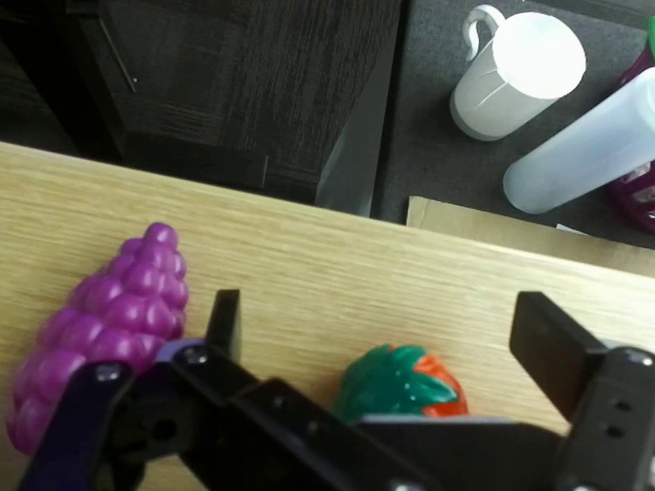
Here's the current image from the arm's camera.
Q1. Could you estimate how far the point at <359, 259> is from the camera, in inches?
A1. About 7.6 inches

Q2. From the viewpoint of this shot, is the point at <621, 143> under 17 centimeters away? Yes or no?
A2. No

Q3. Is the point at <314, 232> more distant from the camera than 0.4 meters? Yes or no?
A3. No

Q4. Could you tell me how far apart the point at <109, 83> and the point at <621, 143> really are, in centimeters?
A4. About 97.3 centimeters

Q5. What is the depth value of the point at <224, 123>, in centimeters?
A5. About 105.4 centimeters

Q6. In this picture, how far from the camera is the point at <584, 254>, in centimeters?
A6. About 46.3 centimeters

